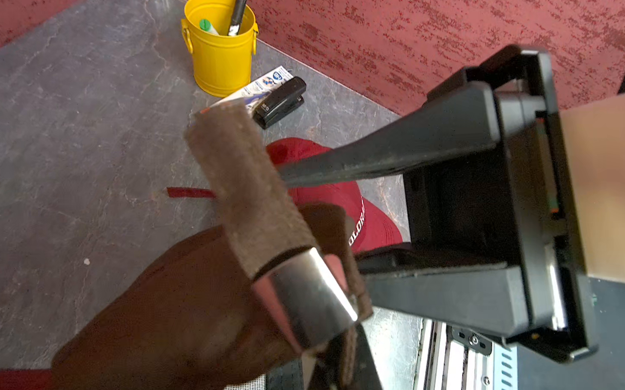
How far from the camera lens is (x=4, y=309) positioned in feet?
1.10

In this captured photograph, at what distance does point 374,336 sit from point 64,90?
0.55 meters

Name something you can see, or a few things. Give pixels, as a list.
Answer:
- suede strap (246, 179)
- metal buckle (308, 299)

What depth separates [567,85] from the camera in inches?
18.02

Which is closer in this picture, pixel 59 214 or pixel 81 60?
pixel 59 214

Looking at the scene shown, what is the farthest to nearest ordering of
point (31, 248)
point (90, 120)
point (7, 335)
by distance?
point (90, 120)
point (31, 248)
point (7, 335)

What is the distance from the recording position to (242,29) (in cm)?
46.2

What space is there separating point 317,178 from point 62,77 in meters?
0.53

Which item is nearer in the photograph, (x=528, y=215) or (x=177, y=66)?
(x=528, y=215)

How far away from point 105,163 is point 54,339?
7.81 inches

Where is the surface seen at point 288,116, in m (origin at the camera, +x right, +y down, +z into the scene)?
(-0.041, -0.134, 0.522)

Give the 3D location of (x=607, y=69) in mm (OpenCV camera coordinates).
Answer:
(487, -194, 415)

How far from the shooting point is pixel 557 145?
0.313 feet

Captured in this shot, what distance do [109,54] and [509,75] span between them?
0.58 metres

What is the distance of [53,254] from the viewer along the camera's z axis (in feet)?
1.19

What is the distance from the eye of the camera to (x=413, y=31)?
499mm

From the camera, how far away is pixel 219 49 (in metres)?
0.42

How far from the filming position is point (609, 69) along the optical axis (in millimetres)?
414
